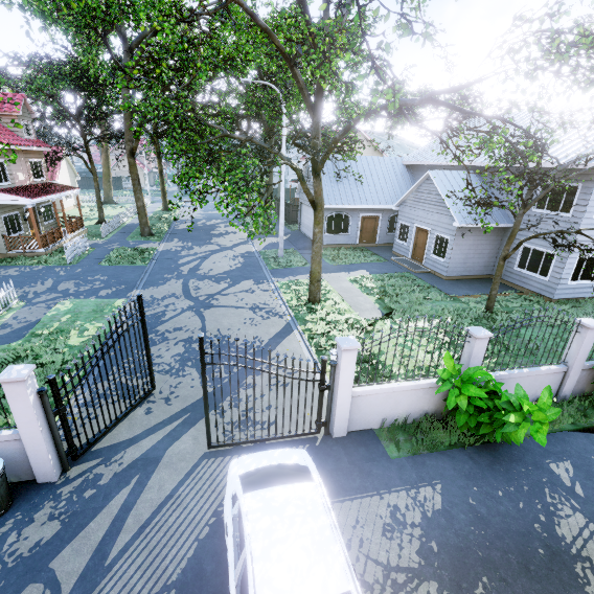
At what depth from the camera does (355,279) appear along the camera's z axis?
18.9 m

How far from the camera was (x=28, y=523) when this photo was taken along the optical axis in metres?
5.72

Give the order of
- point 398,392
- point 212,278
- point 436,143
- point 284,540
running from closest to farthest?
point 284,540 → point 398,392 → point 212,278 → point 436,143

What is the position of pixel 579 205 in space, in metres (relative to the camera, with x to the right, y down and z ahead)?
(12.22, -3.95, 14.98)

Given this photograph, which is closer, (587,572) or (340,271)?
(587,572)

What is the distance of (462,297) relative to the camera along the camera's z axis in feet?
55.6

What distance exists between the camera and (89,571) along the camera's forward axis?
5.10 m

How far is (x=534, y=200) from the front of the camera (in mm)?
12927

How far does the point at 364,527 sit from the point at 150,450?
189 inches

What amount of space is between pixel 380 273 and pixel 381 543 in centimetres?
1558

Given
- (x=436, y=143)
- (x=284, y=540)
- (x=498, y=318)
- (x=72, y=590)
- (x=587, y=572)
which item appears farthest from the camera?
(x=436, y=143)

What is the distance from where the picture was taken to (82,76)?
2358 centimetres

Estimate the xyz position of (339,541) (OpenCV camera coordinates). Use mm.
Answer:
(568, 3293, 4450)

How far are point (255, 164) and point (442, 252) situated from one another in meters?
12.7

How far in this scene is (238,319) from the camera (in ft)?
45.4

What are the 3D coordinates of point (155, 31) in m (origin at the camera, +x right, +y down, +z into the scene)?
(-9.46, -17.64, 22.45)

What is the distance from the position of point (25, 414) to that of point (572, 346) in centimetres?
1266

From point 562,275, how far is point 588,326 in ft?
29.0

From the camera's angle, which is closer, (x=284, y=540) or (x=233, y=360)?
(x=284, y=540)

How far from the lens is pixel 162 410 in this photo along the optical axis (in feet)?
28.2

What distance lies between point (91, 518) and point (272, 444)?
370 centimetres

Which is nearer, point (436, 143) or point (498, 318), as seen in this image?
point (498, 318)

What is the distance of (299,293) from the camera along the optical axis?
16.9 metres
